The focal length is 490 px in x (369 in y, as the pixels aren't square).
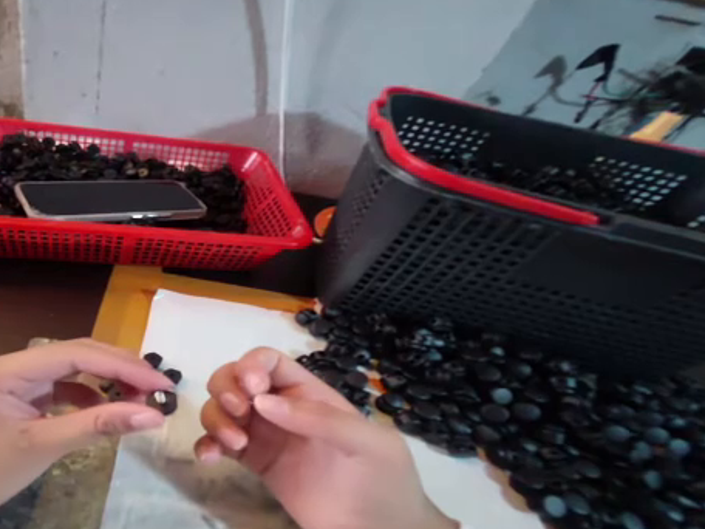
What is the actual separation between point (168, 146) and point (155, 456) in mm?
420

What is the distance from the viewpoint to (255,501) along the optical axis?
0.861 ft

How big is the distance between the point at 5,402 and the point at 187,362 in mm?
164

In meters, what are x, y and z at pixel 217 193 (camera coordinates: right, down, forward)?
(-0.139, -0.102, 0.511)

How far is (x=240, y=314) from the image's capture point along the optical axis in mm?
393

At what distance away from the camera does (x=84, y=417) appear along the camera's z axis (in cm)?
17.4

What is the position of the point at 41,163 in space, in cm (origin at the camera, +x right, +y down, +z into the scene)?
(-29.3, -13.5, 41.7)

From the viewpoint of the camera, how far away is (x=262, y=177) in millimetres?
514

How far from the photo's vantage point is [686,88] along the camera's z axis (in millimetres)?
798

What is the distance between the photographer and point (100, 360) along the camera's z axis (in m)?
0.18

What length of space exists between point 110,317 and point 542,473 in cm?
32.5

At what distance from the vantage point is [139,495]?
23.7cm

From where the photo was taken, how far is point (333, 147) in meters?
0.61

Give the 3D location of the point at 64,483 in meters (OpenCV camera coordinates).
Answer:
(-0.149, 0.158, 0.223)

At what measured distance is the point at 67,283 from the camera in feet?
1.24

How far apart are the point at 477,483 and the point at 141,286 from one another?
30.0 cm
